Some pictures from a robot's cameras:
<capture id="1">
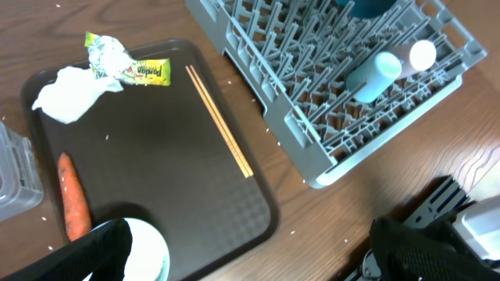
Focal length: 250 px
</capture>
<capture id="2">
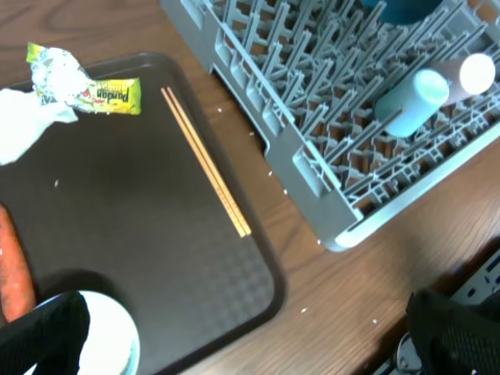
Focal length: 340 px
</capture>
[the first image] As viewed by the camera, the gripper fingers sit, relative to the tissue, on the right.
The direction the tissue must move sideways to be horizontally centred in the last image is right.
